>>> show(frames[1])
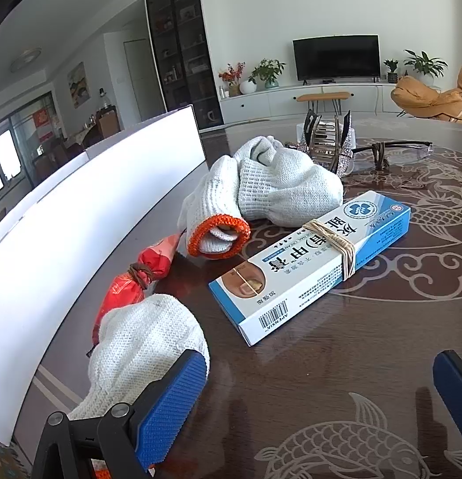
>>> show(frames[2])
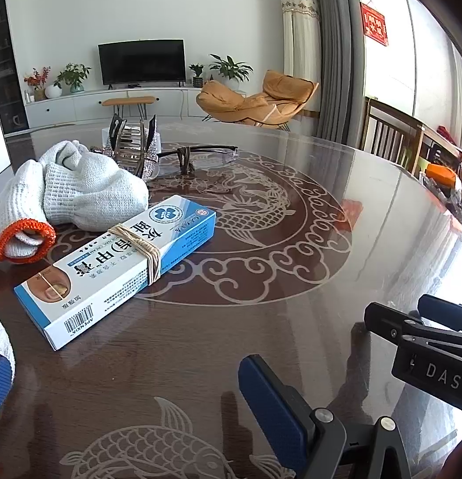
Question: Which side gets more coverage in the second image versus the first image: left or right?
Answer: right

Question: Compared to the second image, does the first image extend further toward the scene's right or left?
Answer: left

